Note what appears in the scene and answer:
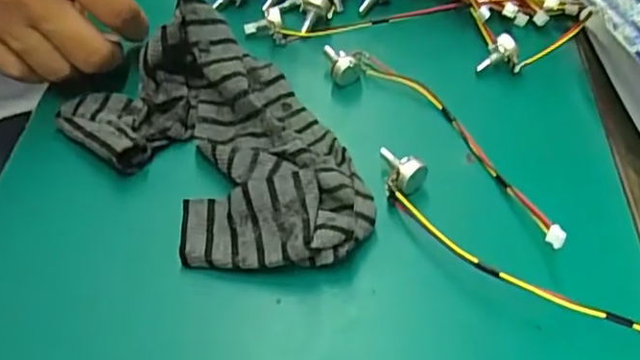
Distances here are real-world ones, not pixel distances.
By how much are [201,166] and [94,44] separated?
0.281ft

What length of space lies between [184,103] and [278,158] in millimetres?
66

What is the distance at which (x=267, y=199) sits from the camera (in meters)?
0.268

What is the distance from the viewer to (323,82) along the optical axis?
1.173 feet

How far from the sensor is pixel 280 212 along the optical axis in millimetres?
266

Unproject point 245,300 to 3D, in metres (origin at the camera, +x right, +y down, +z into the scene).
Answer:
(-0.031, 0.051, 0.265)

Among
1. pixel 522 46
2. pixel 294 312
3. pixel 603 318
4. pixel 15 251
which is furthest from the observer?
pixel 522 46

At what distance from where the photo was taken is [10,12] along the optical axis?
11.80 inches

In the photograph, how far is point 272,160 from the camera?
0.284 metres

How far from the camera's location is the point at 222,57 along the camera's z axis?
0.317 meters

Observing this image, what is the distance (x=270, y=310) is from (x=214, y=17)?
153mm

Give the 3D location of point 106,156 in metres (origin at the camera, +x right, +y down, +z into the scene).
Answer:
(-0.102, -0.012, 0.303)

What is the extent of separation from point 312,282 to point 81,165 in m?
0.139

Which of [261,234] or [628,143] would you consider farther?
[628,143]

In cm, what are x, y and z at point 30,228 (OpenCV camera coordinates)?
(-15.4, 2.6, 33.9)

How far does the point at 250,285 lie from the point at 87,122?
4.79 inches

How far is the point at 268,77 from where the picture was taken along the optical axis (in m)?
0.337

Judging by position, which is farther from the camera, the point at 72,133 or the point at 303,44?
the point at 303,44

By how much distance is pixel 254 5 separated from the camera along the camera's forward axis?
39.5 cm

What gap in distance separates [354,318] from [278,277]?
0.038m

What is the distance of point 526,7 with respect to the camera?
0.366 metres

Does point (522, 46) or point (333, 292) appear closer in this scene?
point (333, 292)

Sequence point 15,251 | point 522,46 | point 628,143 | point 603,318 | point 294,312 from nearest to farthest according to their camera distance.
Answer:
point 603,318, point 294,312, point 628,143, point 15,251, point 522,46
